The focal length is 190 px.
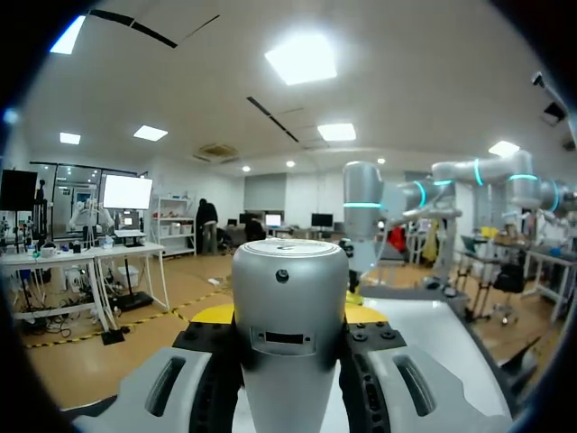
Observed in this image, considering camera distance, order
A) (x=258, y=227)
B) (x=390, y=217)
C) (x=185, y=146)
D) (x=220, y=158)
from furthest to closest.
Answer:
(x=258, y=227), (x=220, y=158), (x=185, y=146), (x=390, y=217)

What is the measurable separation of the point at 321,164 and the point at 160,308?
470.0 centimetres

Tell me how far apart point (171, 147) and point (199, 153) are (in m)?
0.782

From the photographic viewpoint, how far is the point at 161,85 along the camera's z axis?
1463 mm

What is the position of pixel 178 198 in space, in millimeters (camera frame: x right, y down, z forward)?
(-2864, -608, 4177)

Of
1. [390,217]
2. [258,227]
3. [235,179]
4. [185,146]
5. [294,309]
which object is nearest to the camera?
[294,309]

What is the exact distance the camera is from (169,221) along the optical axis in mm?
4182

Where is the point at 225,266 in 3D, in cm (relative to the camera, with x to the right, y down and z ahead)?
(-141.7, 92.0, 380.1)

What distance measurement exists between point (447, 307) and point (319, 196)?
5.031 metres

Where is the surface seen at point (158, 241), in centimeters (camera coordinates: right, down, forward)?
(-311.1, 42.2, 361.4)

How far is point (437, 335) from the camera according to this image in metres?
0.337

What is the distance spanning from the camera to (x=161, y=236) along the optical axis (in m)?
3.689

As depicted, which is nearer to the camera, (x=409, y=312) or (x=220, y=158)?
(x=409, y=312)

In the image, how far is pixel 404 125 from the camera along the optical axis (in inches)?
96.91

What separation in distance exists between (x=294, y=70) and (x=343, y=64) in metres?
0.528

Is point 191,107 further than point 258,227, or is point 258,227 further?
point 258,227

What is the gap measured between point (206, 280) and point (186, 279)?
1.224 ft

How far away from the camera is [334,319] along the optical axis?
0.074m

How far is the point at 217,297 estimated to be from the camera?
2252 millimetres

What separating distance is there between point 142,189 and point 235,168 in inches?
147.47

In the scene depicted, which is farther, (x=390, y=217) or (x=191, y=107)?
(x=191, y=107)

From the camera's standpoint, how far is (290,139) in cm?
350.5

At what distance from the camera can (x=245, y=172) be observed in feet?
18.717
